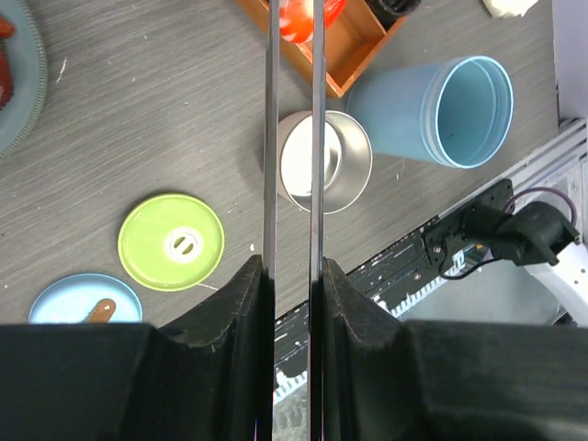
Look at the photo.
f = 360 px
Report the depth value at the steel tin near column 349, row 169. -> 453mm
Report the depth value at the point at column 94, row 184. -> 368mm
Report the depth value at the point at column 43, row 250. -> 365mm
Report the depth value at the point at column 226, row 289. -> 104mm
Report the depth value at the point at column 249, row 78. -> 403mm
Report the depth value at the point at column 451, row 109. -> 430mm
